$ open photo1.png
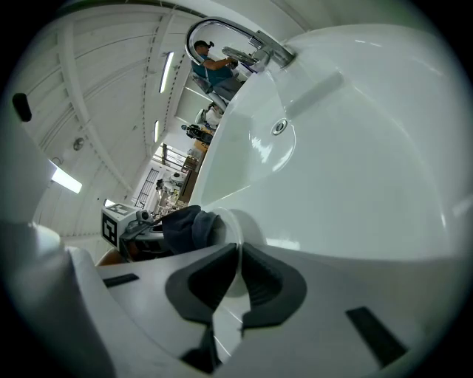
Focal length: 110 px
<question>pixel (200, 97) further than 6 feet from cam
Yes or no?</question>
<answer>Yes</answer>
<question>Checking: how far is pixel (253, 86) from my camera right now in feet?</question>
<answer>1.6</answer>
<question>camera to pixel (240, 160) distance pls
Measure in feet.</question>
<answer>1.5</answer>
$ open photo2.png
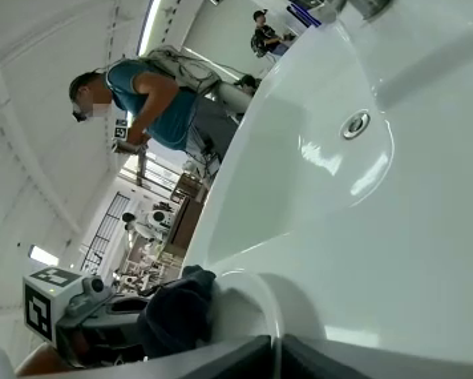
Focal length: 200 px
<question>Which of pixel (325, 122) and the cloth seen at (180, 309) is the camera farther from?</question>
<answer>pixel (325, 122)</answer>
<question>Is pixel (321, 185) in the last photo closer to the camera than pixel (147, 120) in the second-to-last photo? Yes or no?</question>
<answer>Yes</answer>
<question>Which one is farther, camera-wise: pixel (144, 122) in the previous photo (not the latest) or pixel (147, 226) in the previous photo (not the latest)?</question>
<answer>pixel (144, 122) in the previous photo (not the latest)</answer>
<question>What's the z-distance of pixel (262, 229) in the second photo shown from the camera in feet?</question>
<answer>1.3</answer>
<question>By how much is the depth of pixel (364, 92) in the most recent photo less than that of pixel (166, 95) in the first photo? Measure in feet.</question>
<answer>9.5</answer>
